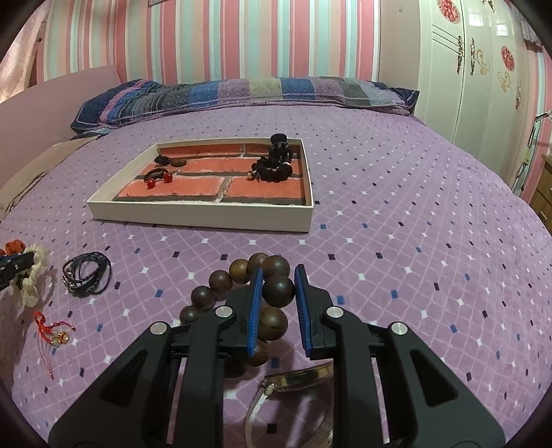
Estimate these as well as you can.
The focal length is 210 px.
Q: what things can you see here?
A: there's a bed with a spotted cover, a shallow box with dark items in it, a string of brown beads, a black coiled band, a red stringy thing, a folded plaid blanket, striped curtains and a pale wardrobe.
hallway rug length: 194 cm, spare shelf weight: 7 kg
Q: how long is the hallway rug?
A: the hallway rug is 194 cm long.
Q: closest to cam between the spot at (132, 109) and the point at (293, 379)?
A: the point at (293, 379)
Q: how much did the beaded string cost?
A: i can't tell what it cost just from a photo.
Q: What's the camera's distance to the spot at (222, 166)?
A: 373 millimeters
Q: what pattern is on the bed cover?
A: small scattered dots
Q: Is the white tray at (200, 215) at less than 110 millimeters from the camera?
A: no
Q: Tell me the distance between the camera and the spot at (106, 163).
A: 455 millimeters
